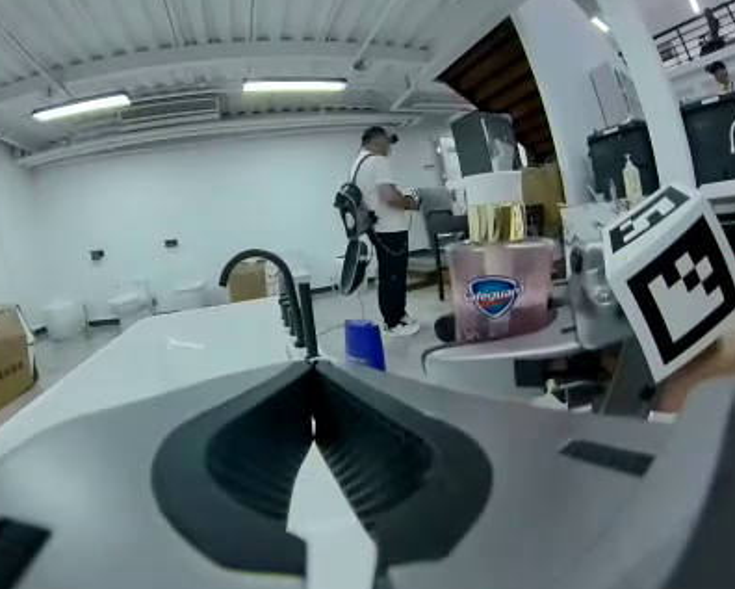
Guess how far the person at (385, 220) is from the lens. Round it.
Approximately 2.1 m.
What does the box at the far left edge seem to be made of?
It looks like it's made of cardboard.
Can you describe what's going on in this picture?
A gripper is seen up close at the bottom of the view, inside a bright, white-walled room with a metal ceiling and strip lights. A soap bottle, a cube with a black-and-white pattern and a curved black tap are nearby. Further back, someone in a white top and dark trousers stands facing sideways.
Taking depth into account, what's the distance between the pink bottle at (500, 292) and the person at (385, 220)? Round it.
About 2.0 m, straight-line.
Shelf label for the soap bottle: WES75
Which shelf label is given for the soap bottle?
WES75
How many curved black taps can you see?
Just one.
